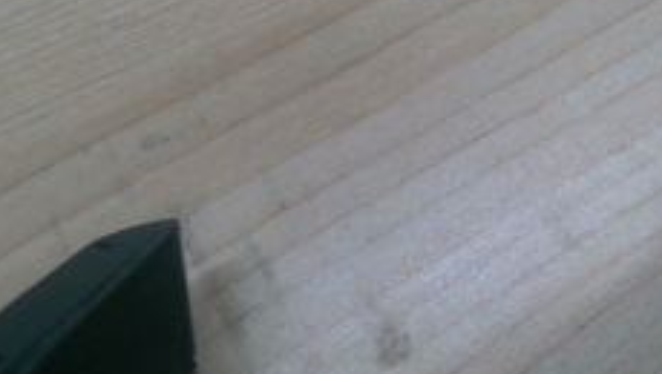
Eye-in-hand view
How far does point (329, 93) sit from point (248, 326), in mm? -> 45
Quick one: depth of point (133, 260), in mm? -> 78
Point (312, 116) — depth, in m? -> 0.117
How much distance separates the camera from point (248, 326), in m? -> 0.103
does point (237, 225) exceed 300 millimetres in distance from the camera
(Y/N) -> N
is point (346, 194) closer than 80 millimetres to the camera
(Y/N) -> N
